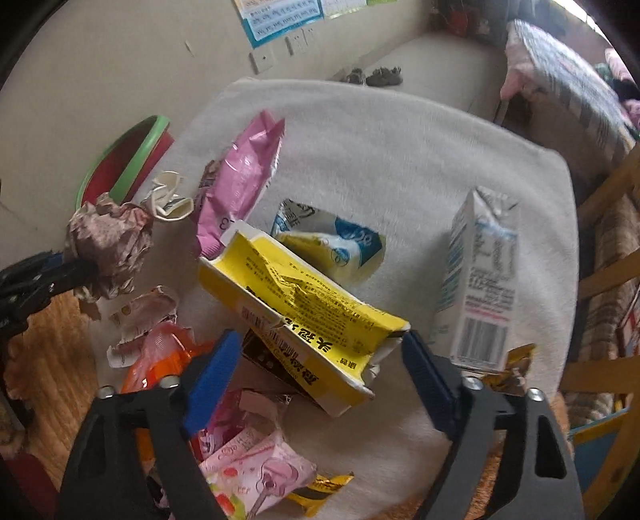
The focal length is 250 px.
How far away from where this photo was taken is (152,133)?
0.259 metres

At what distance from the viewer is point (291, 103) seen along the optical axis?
26.4cm

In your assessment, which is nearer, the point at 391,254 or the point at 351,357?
the point at 351,357

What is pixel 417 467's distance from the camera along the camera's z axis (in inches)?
4.96

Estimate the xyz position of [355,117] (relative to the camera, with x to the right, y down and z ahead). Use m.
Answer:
(0.039, -0.172, 0.237)

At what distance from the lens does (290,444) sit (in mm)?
148

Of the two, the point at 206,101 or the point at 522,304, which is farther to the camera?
the point at 206,101

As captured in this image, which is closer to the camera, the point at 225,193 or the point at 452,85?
the point at 225,193

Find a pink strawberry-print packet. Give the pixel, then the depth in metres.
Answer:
[256, 476], 0.100 metres

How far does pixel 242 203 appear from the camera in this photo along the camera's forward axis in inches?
7.32

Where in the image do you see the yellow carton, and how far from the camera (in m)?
[304,308], 0.121 m

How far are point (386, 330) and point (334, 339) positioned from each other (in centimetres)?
2.5

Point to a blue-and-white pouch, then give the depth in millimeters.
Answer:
(340, 248), 150 millimeters

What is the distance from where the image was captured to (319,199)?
208mm

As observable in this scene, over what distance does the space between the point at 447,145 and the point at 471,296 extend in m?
0.177

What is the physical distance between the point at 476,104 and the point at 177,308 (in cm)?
133.0

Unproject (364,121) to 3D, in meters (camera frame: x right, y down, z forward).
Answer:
(0.048, -0.164, 0.233)

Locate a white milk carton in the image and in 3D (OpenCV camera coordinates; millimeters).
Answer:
(480, 280), at (87, 6, 113)

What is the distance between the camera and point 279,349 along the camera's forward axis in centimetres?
12.2

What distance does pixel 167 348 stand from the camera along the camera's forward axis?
5.84 inches

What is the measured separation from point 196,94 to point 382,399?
2.563ft
